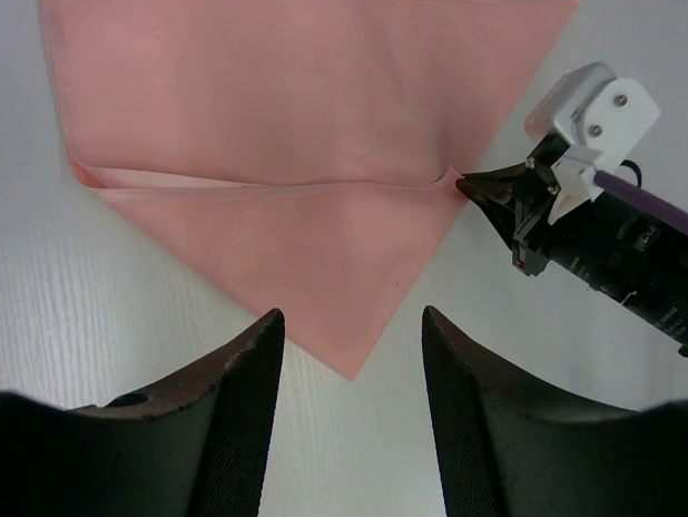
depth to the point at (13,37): 10.3 inches
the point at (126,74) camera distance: 11.2 inches
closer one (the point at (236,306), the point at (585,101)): The point at (585,101)
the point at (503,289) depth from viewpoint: 16.9 inches
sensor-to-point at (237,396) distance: 3.6 inches
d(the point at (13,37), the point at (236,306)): 8.4 inches
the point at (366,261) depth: 14.4 inches
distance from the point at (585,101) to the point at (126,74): 10.8 inches
